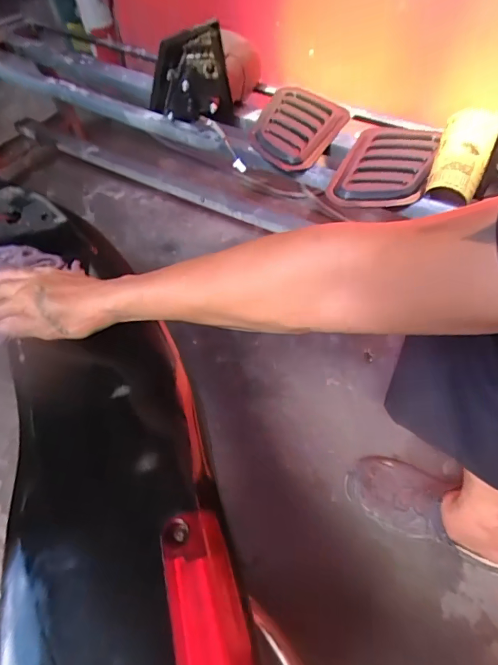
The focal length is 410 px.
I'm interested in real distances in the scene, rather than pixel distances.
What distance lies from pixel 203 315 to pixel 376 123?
61.7 centimetres

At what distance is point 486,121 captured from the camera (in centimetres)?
61.3

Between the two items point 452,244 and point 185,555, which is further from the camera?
point 185,555

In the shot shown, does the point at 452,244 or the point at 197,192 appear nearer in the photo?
the point at 452,244

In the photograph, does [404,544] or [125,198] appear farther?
[125,198]

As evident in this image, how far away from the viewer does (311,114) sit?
2.463 feet

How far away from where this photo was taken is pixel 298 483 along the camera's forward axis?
71.6 cm

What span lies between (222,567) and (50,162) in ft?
4.232

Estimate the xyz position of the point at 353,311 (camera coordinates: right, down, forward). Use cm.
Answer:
(8.0, -1.6, 30.9)

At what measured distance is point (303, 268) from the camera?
1.029 feet

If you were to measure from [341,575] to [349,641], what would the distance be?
0.079 metres

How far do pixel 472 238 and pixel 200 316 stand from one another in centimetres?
23.1

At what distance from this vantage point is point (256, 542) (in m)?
0.628

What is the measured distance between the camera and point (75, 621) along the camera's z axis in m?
0.255

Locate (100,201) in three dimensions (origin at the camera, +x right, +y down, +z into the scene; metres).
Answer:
(-0.415, -0.365, 1.132)

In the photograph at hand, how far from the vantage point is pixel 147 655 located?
249mm

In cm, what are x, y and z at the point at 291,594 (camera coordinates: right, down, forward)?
(6.3, 38.2, 59.1)

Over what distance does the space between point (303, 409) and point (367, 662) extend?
396 mm

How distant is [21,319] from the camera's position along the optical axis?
1.375ft

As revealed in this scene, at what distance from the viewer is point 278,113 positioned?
0.751 metres

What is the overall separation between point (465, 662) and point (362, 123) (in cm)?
87.1

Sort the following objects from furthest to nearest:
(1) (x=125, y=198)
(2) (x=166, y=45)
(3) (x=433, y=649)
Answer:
1. (1) (x=125, y=198)
2. (2) (x=166, y=45)
3. (3) (x=433, y=649)

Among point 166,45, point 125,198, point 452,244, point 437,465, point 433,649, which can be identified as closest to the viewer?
point 452,244
